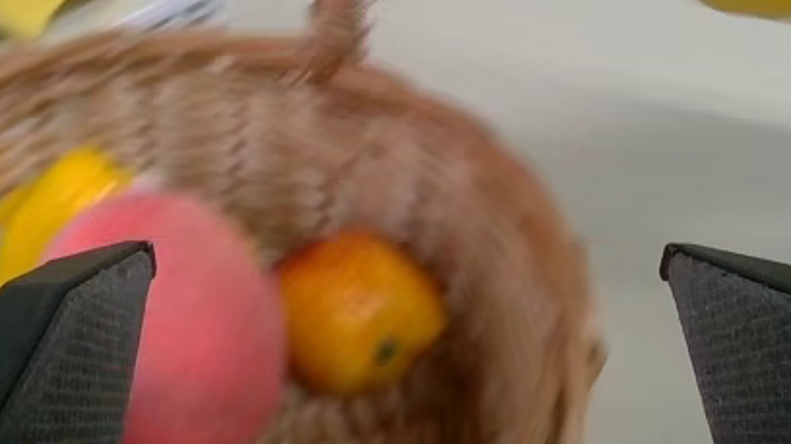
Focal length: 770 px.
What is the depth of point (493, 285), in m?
0.212
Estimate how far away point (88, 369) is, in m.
0.081
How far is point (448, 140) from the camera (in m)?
0.223
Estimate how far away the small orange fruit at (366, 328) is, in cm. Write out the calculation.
Real size ≈ 4.8 cm
Edges: (353, 233), (375, 389)
Size in pixels = sqrt((375 - 353)^2 + (389 - 233)^2) = 158 px
Depth = focal length * real size / size in pixels = 770 * 4.8 / 158 = 23.4 cm
